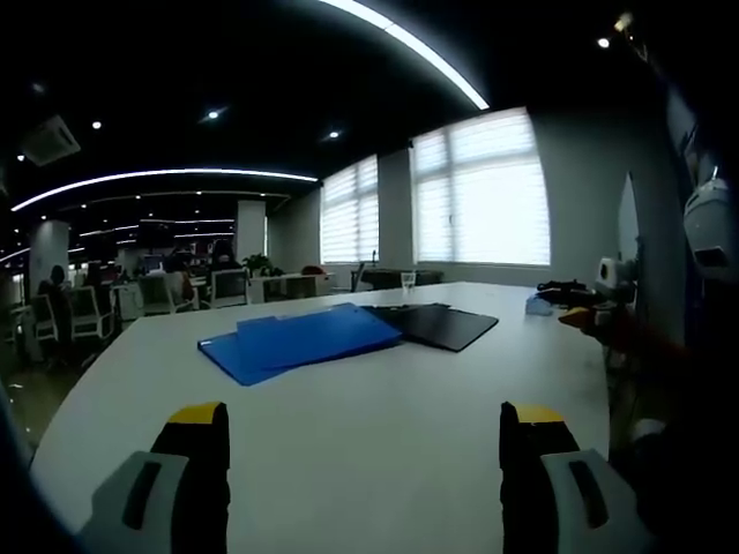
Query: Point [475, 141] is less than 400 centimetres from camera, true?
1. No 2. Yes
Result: 2.
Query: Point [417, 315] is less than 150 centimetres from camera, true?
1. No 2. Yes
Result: 2.
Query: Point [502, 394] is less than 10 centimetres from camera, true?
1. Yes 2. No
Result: 2.
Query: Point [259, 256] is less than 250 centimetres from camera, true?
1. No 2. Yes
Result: 1.
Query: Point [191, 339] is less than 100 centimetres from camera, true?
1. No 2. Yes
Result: 2.
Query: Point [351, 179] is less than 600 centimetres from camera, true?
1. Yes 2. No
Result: 1.
